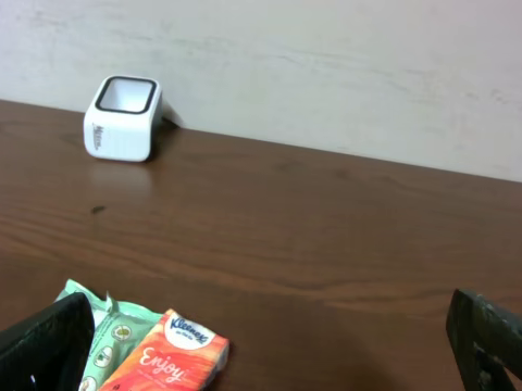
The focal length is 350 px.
Prompt: If something struck the small orange tissue packet @ column 176, row 360 on its left as seen in the photo, would the small orange tissue packet @ column 176, row 360 move toward the edge or the middle of the frame?
Response: the middle

Prompt: Turning the photo 90 degrees so its left edge becomes the bottom, would the small orange tissue packet @ column 176, row 360 be above or below the gripper?
Response: below

